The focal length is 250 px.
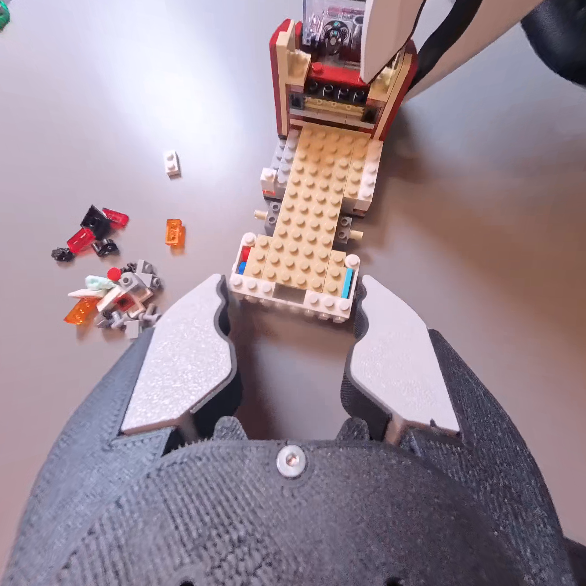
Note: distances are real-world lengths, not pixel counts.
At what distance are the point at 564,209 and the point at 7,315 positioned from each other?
1.130 feet

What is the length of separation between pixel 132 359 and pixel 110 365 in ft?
0.281

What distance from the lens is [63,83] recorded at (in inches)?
7.10

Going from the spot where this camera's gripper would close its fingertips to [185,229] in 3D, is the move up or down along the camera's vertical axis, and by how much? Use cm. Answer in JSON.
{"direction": "up", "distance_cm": 3.1}

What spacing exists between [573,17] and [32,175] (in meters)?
0.376

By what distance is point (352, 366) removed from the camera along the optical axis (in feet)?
0.246

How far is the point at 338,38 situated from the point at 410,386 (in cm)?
16.9

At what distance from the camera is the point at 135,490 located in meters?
0.045

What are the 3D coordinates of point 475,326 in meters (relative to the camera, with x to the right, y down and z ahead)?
(0.104, 0.019, 0.140)

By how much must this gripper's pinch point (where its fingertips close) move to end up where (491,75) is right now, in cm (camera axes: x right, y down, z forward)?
(14.1, -14.5, 3.0)

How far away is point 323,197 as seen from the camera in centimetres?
13.5

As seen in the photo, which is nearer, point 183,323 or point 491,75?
point 183,323

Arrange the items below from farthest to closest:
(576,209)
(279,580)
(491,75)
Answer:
(491,75) > (576,209) > (279,580)

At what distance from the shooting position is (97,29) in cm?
19.1

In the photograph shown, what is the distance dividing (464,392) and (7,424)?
0.217m

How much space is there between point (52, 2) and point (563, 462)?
1.526ft

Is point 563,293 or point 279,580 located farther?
point 563,293

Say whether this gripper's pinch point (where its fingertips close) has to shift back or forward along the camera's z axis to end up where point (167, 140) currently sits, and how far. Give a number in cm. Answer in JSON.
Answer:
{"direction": "forward", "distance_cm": 2.5}

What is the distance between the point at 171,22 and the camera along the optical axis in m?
0.191

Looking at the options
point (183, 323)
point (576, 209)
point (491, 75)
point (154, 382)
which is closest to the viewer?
point (154, 382)

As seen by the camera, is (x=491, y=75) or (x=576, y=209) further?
(x=491, y=75)

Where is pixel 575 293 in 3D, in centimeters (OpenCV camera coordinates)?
(16.4, 0.0, 14.2)

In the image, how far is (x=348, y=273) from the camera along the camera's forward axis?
12.7 centimetres

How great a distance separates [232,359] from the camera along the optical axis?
0.076m

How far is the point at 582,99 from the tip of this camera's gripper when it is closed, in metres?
0.236

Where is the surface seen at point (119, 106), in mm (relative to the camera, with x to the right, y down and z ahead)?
(-124, -133, 176)

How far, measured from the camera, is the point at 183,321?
0.303 feet
